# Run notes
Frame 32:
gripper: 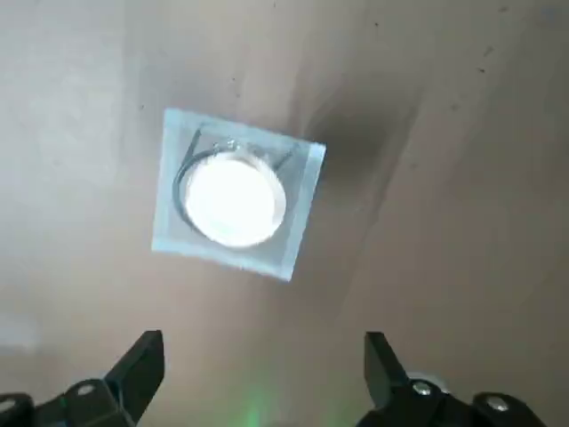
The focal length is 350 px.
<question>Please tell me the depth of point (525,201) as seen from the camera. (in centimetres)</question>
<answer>41.1 cm</answer>
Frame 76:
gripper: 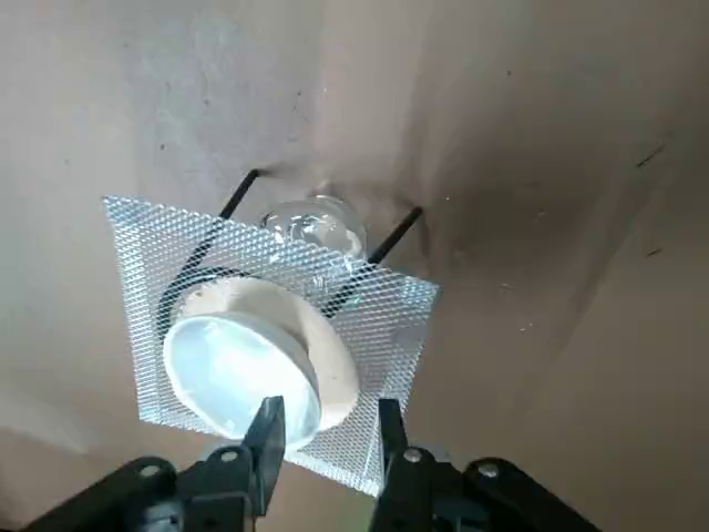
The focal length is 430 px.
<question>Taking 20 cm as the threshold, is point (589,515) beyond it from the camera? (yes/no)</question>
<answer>yes</answer>
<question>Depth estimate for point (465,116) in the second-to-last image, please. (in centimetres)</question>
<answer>37.6 cm</answer>
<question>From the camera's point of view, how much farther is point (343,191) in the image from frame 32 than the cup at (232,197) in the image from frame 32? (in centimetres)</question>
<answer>12.7 cm</answer>
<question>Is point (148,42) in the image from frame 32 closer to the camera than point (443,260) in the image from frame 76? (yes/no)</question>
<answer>no</answer>
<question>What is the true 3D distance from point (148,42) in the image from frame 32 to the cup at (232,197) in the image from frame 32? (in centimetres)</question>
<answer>21.0 cm</answer>
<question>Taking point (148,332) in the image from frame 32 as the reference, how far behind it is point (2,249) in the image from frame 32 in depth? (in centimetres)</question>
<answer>33.3 cm</answer>
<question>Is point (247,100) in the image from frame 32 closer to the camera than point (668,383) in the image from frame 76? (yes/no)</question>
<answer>no</answer>
